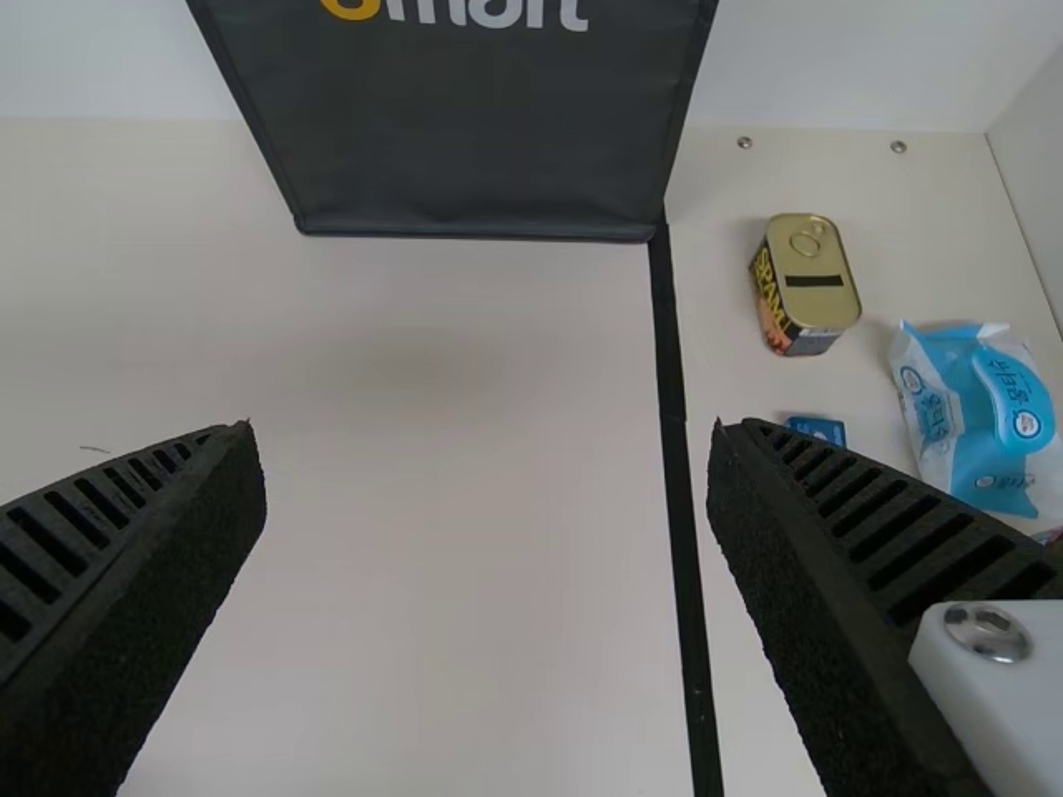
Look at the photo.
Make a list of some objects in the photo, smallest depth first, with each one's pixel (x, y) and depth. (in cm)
blue wet wipes pack: [977, 409], 41.9 cm
black fabric bag: [474, 118], 43.4 cm
small blue box: [827, 430], 45.1 cm
yellow tin can: [804, 286], 47.0 cm

